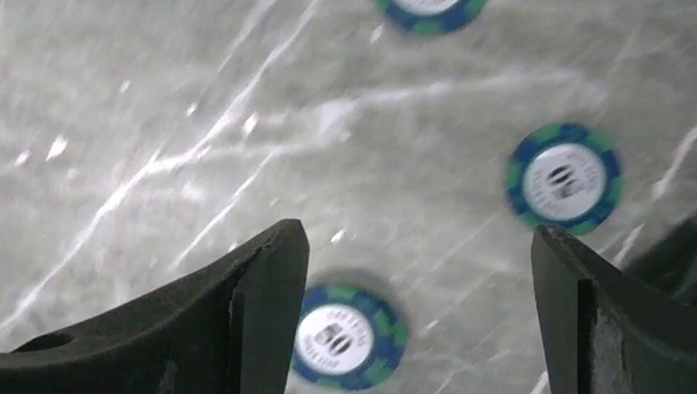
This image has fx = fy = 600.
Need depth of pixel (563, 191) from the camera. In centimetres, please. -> 19.6 cm.
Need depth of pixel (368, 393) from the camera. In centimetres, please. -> 22.9 cm.
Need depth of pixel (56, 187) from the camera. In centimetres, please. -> 22.3 cm.
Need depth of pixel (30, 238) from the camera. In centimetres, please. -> 23.0 cm.
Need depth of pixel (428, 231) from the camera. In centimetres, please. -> 20.8 cm.
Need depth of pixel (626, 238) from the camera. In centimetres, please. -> 19.8 cm.
